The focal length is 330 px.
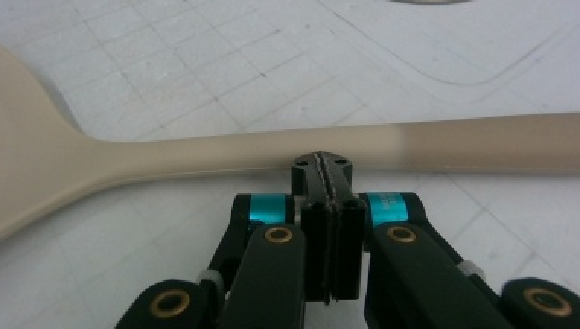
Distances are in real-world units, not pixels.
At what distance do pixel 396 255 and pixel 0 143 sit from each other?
0.386ft

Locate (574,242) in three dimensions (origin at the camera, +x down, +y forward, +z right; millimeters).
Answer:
(26, 109, 94)

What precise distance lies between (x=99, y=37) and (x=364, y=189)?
13.7 centimetres

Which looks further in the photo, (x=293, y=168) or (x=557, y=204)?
(x=557, y=204)

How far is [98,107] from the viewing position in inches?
5.07

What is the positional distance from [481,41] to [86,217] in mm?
186

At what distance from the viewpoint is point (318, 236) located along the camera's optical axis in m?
0.07

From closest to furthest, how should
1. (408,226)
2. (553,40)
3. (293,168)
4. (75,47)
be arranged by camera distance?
(408,226) < (293,168) < (75,47) < (553,40)

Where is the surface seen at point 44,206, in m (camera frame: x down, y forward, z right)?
(0.013, 0.101, -0.076)

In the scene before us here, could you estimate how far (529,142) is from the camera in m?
0.10

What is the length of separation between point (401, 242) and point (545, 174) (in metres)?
0.09

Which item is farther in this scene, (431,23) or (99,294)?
(431,23)

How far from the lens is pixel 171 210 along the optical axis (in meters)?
0.11

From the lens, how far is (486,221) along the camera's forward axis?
0.11m

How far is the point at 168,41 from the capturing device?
0.496 feet

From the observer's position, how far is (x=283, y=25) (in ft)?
0.53

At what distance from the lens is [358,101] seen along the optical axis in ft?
0.45

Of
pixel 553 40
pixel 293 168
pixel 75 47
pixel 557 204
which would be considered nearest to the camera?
pixel 293 168

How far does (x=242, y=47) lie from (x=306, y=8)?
4.4 centimetres

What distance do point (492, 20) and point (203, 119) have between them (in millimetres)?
157

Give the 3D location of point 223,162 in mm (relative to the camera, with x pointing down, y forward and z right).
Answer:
(-1, 99, -20)

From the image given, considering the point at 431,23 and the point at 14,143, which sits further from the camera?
the point at 431,23

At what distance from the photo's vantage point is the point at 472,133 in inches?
4.09
